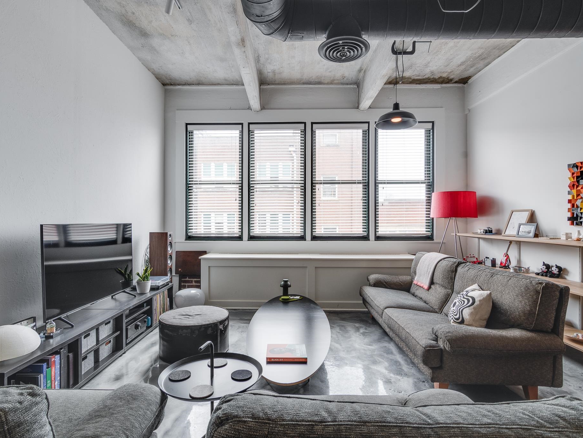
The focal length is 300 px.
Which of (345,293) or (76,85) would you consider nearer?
(76,85)

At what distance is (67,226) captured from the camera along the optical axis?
2.28 m

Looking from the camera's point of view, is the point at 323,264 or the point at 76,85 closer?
the point at 76,85

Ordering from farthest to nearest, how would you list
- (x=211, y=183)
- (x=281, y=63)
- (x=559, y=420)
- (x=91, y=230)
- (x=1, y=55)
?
(x=211, y=183) > (x=281, y=63) > (x=91, y=230) > (x=1, y=55) > (x=559, y=420)

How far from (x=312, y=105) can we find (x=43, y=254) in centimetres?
395

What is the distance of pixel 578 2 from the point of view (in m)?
2.15

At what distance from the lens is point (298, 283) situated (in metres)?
4.21

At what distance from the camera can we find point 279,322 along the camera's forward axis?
8.30 ft

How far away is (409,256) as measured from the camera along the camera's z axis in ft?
14.3

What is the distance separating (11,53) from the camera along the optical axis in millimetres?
2010

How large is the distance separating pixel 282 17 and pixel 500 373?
9.66 ft

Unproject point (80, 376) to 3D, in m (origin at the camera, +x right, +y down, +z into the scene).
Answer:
(-1.56, 1.16, 2.14)

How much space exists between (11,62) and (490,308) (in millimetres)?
3955

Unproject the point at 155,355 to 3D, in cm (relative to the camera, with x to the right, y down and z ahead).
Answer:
(-129, 129, 275)

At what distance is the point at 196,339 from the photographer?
246 cm

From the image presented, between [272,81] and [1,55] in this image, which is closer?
[1,55]

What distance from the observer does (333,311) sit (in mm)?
4197

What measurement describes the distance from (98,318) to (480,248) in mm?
4741

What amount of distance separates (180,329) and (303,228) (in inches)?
104

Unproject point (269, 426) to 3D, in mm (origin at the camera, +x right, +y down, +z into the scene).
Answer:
(-45, 422, 600)

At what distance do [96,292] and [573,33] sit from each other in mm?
4387

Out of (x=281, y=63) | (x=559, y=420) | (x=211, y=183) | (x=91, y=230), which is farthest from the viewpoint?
(x=211, y=183)

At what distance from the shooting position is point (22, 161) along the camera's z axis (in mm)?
2128
